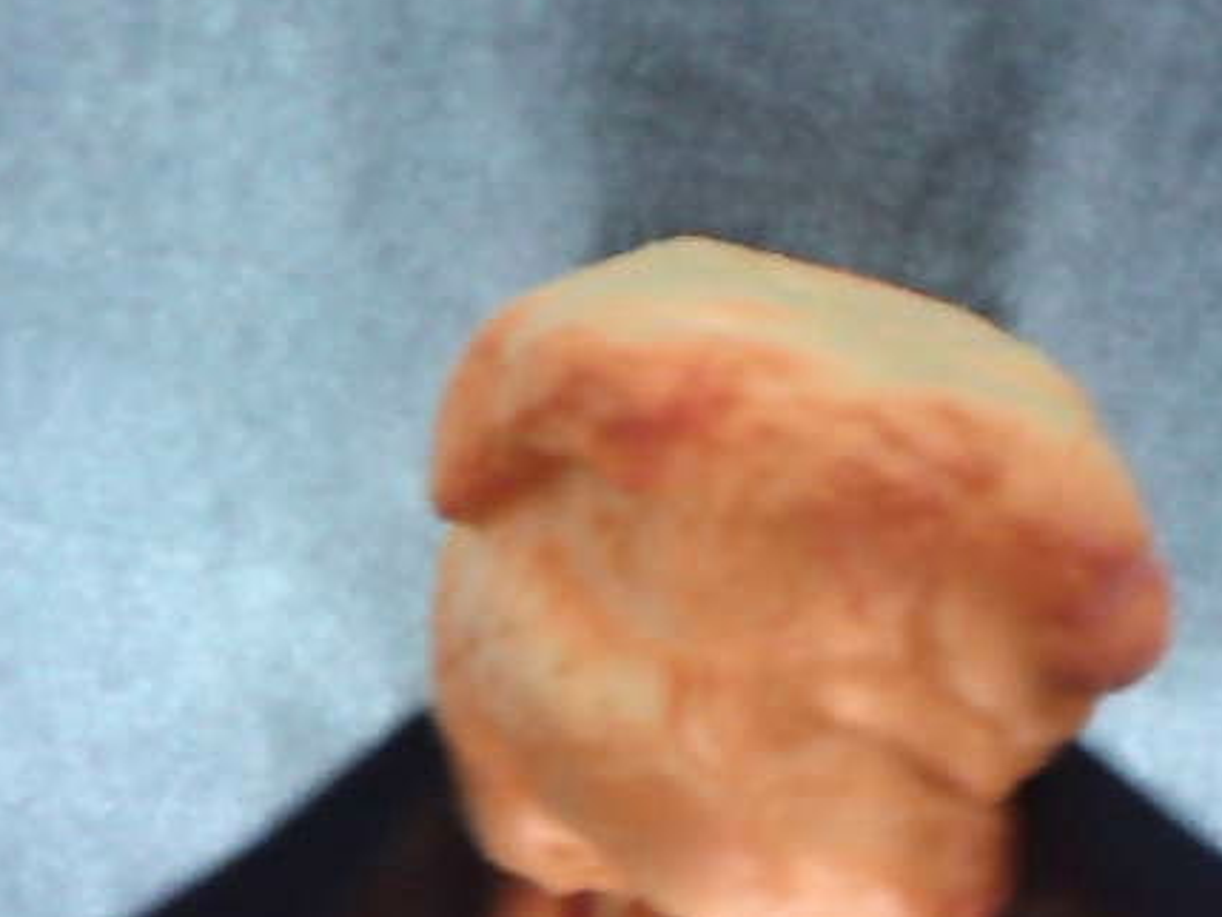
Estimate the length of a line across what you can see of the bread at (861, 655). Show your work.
Actual span ≈ 4.9 cm
Edge pixels: (431, 655), (1157, 655)
Span in pixels = 1157 - 431 = 726 px
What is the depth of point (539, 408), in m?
0.084
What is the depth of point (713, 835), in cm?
7.7
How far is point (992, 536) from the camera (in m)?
0.078
